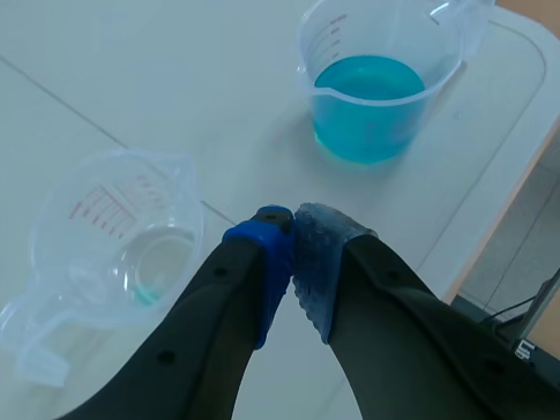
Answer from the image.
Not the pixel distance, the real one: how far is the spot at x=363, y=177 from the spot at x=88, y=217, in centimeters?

Around 18.7 cm, point to point.

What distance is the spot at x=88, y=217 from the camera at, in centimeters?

Roughly 26.9 cm.

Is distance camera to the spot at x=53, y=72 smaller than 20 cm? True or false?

False.

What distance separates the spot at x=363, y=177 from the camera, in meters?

About 0.328 m from the camera.

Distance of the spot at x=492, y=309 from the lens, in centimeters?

I'd say 120.1 cm.

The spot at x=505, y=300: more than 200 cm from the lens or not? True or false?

False.

